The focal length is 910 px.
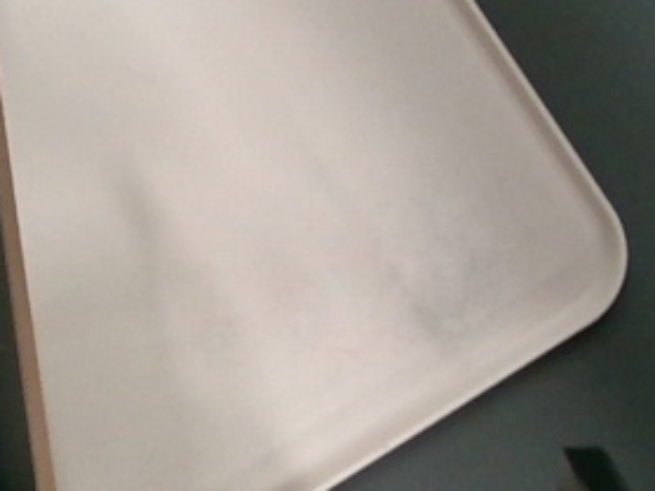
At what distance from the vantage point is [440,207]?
1.303ft

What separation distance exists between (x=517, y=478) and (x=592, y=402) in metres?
0.045

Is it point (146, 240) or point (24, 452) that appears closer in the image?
point (24, 452)

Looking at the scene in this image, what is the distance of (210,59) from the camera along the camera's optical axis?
0.407 meters

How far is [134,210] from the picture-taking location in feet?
1.328

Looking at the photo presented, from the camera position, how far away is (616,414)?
0.388 m

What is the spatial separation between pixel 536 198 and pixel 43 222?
0.719 feet

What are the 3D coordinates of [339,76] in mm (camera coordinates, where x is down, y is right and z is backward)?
(-76, 5, -403)

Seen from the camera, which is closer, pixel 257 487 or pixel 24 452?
pixel 24 452

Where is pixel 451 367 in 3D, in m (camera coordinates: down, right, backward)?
(0.051, 0.053, -0.393)

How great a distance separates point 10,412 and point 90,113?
0.300 metres

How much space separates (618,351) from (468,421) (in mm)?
71

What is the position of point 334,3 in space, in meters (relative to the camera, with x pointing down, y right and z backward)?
(-0.110, 0.003, -0.405)

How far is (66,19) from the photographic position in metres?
0.411

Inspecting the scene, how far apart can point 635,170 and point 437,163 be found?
86mm

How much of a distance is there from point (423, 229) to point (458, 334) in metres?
0.048

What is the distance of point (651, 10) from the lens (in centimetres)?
39.7

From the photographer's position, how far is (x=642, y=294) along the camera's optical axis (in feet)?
1.280

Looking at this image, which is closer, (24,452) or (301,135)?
(24,452)

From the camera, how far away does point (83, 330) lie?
40.3 cm

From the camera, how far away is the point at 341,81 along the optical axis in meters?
0.403
